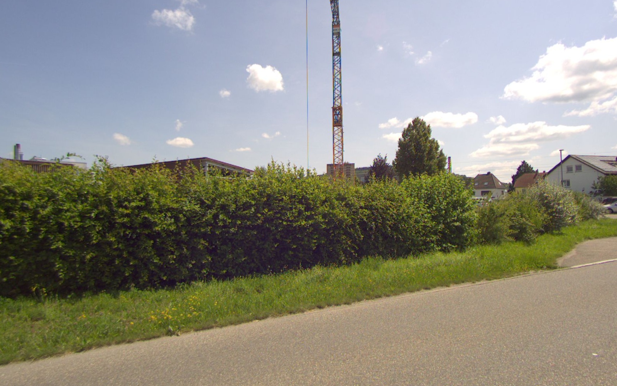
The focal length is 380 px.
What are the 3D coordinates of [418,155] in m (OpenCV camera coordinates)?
(12.66, -4.20, 44.65)

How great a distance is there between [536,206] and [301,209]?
14830 mm

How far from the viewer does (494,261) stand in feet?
30.8

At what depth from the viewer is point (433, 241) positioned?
1288 centimetres

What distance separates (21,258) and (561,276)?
33.0 ft

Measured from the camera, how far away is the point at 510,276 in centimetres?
835

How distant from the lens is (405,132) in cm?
4736

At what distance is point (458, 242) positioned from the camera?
13.6 metres

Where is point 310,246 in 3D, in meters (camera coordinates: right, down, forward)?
(0.03, 1.27, 9.34)

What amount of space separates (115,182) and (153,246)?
136 centimetres

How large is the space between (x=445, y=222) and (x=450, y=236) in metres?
0.49

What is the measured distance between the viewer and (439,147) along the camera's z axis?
46785 millimetres

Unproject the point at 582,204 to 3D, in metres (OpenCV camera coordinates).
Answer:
(21.20, 0.87, 30.51)

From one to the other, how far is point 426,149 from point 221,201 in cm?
4156

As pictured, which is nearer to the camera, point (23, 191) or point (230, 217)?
point (23, 191)

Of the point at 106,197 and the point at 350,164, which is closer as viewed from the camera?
the point at 106,197

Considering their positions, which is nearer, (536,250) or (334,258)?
(334,258)

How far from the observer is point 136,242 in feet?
22.2

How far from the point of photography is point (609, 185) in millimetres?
67051

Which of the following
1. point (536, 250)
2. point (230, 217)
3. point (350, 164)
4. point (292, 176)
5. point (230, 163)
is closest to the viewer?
point (230, 217)

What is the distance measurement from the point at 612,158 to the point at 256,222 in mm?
93713

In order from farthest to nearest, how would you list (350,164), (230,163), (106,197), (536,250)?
(350,164), (230,163), (536,250), (106,197)

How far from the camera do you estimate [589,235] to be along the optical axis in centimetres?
1832
